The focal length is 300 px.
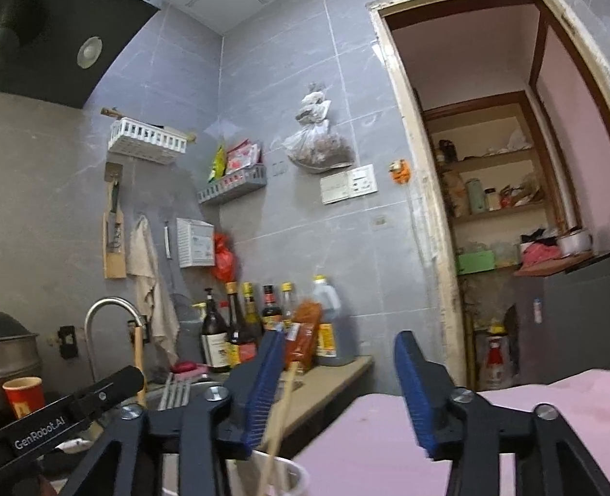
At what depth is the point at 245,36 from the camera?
3.870 feet

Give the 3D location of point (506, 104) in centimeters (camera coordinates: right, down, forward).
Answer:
(140.2, -105.7, 158.7)

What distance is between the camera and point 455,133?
1.900 metres

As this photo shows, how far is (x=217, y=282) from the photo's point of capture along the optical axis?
105.2 centimetres

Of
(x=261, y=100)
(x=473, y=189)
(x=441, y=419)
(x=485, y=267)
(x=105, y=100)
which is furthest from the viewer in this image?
(x=473, y=189)

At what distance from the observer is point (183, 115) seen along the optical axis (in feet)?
3.391

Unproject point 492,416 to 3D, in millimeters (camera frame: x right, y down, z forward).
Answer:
(48, 44, 57)

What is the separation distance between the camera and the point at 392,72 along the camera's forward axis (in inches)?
31.93

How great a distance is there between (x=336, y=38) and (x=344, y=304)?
3.143 feet

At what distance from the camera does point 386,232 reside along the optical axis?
804 mm

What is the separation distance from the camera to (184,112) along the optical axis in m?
1.041

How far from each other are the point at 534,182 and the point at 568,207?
13.00 inches

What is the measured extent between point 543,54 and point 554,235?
114.2 centimetres

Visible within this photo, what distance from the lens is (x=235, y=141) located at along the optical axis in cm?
113.3

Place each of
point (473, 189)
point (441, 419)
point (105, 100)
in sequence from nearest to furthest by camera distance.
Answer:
1. point (441, 419)
2. point (105, 100)
3. point (473, 189)

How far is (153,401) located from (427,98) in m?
2.341

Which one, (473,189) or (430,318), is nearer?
(430,318)

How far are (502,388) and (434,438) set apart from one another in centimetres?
179.9

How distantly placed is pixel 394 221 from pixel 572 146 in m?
1.389

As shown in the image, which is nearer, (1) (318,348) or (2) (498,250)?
(1) (318,348)

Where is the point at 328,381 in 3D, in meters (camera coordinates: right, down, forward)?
(0.050, 0.310, 0.643)

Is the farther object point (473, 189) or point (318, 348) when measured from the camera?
point (473, 189)

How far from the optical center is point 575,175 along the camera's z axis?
115.4 centimetres
